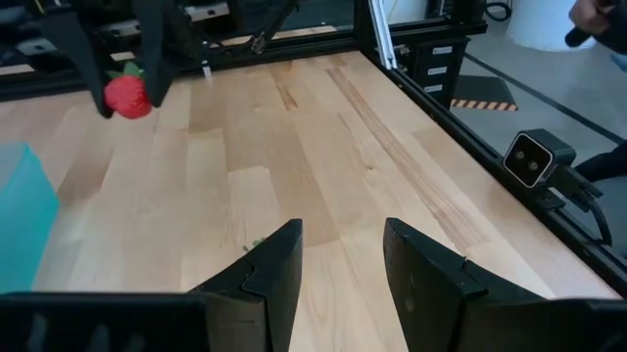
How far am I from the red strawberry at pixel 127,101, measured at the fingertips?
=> 20.1 cm
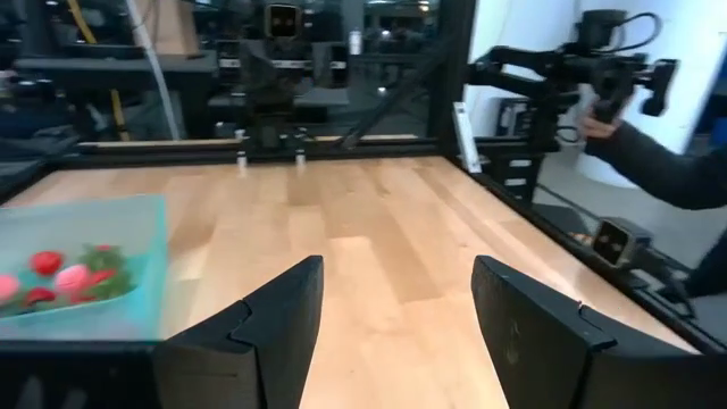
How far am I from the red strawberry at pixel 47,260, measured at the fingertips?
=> 42.6 cm
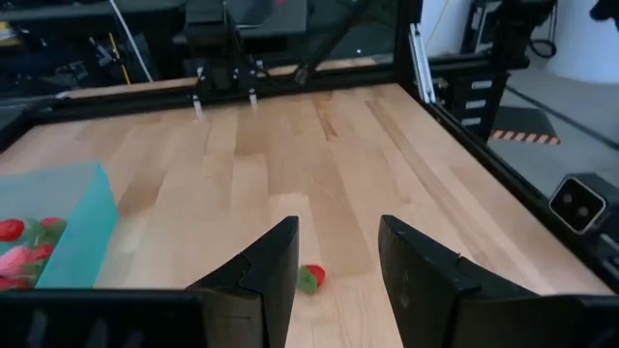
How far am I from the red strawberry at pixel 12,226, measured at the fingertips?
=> 42.1 cm
